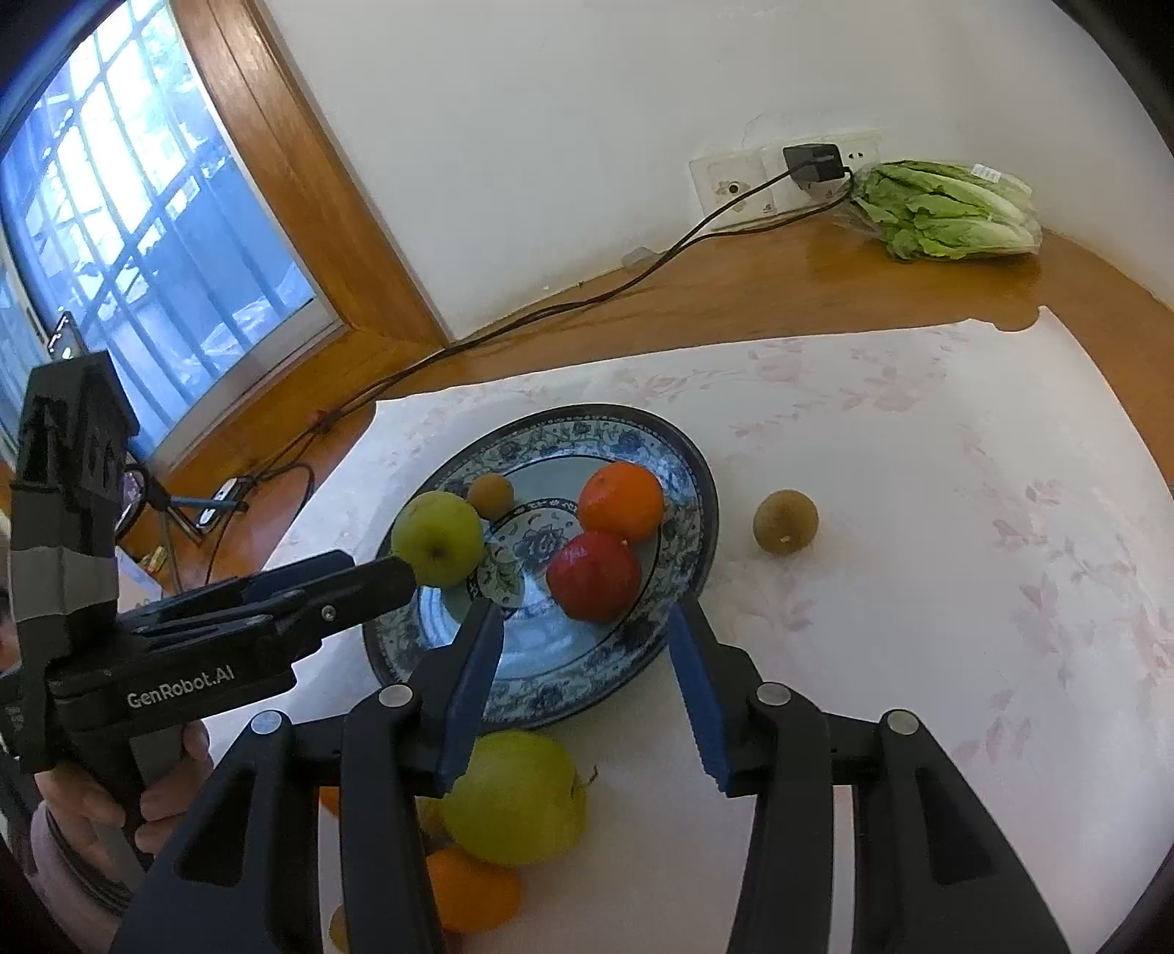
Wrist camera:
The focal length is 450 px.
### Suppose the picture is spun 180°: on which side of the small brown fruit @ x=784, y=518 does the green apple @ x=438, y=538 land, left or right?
right

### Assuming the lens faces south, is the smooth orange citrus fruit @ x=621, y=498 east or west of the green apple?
west

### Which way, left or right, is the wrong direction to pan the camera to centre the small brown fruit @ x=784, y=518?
left

